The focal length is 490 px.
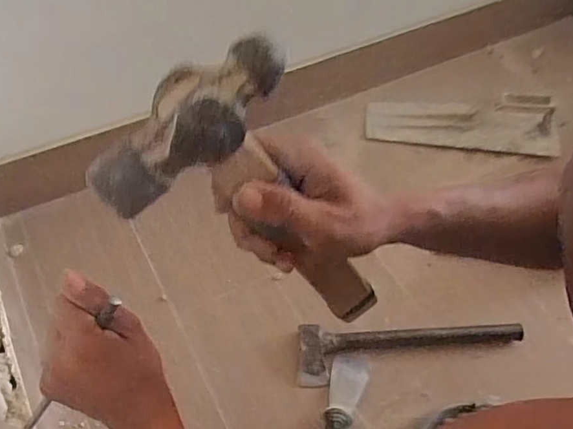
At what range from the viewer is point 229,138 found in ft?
0.816

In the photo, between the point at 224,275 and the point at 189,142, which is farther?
the point at 224,275

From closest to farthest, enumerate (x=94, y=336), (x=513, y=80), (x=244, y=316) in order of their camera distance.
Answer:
(x=94, y=336) → (x=244, y=316) → (x=513, y=80)

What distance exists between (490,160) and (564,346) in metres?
0.315

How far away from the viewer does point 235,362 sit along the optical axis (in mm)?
608

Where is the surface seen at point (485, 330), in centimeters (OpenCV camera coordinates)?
(24.9, 15.0, 64.2)

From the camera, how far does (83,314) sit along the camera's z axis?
32.5cm

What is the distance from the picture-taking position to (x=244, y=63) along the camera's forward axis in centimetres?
23.6

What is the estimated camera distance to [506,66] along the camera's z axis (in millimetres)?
1020

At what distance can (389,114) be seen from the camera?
0.910 meters

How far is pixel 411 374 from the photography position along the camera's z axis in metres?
0.613

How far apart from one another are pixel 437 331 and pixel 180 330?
13.02 inches

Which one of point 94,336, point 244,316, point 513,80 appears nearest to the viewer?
point 94,336

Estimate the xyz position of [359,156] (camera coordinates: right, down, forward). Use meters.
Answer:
(0.113, -0.088, 0.834)

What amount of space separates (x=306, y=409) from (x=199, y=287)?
0.220 metres

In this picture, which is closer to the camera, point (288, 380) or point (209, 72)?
point (209, 72)

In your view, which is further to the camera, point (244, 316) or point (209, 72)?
point (244, 316)

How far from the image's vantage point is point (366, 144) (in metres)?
0.853

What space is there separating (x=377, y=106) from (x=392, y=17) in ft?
0.449

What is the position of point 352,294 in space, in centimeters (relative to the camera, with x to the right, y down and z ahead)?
(5.7, 7.2, 43.9)

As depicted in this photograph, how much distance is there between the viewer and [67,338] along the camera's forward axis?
12.71 inches

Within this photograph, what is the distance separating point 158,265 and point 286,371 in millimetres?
225

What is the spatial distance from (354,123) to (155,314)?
468mm
